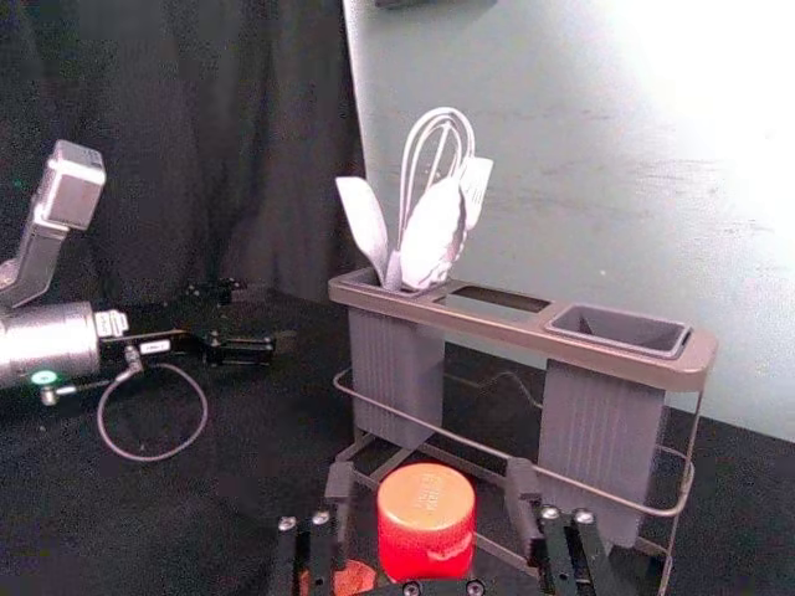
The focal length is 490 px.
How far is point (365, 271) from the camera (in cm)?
37.3
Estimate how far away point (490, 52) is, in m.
0.803
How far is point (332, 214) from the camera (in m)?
0.987
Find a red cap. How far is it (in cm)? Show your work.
Pixel: (426, 499)
Edge pixels: (379, 522), (473, 522)
Apparent size = 473 - 379 = 94 px
True size: about 2.8 cm
Depth = focal length * true size / apparent size = 490 * 2.8 / 94 = 14.6 cm
